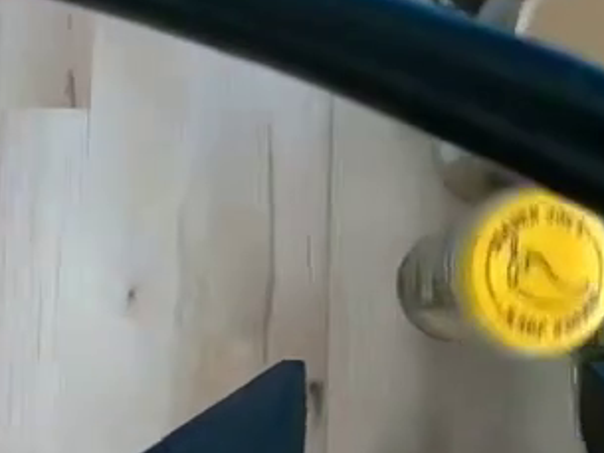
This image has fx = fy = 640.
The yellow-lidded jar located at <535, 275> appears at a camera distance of 7.0 in.
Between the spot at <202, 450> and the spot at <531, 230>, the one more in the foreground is the spot at <202, 450>.
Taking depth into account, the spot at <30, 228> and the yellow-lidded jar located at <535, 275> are 9.8 in apart.
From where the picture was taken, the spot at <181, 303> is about 12.9 in away.
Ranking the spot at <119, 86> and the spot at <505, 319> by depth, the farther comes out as the spot at <119, 86>.
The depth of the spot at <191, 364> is 12.7 in.
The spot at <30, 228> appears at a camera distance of 13.0 in.
